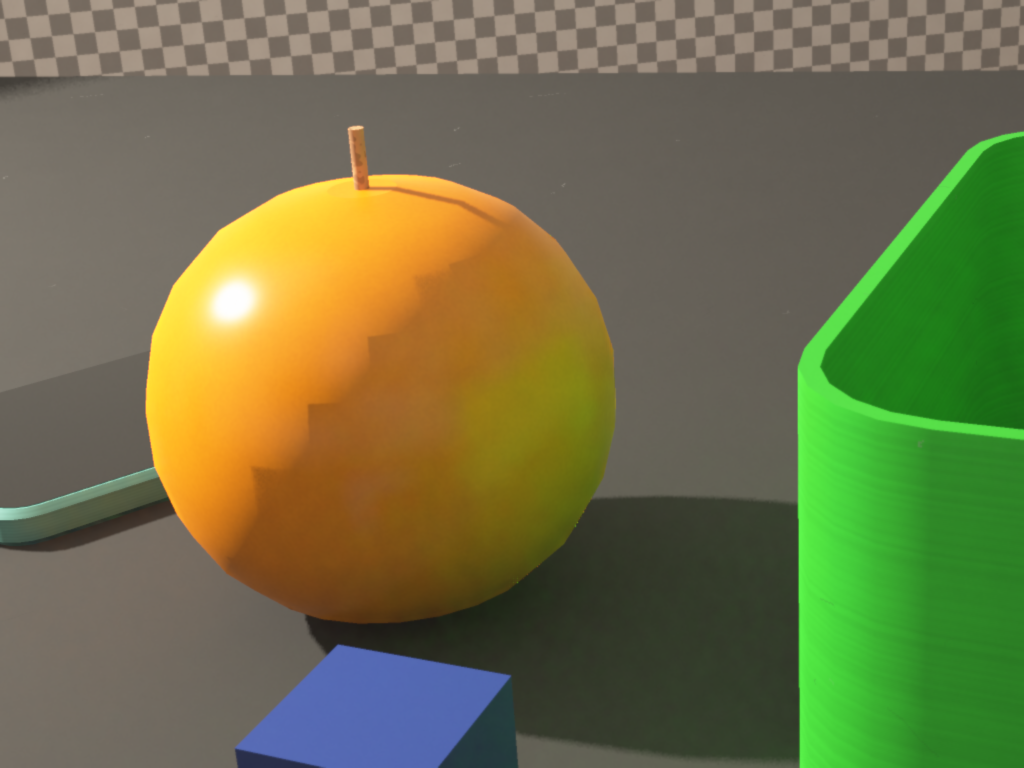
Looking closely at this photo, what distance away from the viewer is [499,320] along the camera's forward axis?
10.27 inches

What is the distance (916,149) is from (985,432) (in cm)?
40.3

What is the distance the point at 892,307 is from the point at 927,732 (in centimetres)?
6.8

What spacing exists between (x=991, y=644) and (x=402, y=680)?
0.08 metres

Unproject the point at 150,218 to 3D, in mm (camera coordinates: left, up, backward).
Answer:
(119, 55, -555)

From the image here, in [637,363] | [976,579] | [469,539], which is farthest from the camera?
[637,363]

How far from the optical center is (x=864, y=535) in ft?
0.65

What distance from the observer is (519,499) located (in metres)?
0.26

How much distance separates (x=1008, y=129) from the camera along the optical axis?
23.08 inches

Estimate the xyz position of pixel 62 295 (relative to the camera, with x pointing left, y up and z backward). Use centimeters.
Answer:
(12.9, 2.5, -48.3)

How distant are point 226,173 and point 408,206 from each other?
1.138ft

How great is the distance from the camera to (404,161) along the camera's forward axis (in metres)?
0.60

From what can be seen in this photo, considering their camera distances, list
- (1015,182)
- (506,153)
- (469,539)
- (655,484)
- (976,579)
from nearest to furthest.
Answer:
(976,579) → (469,539) → (1015,182) → (655,484) → (506,153)

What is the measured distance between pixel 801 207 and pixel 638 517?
0.21 meters

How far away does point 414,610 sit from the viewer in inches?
10.83

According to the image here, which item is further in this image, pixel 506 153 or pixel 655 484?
pixel 506 153

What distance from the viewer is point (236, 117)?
0.69 meters

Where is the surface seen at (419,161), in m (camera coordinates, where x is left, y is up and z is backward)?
(0.033, 0.080, -0.601)

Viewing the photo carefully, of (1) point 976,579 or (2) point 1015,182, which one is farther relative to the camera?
(2) point 1015,182

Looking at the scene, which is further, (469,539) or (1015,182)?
(1015,182)

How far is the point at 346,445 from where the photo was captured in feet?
0.83

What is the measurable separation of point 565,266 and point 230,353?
2.28 inches

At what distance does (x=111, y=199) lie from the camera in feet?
1.91
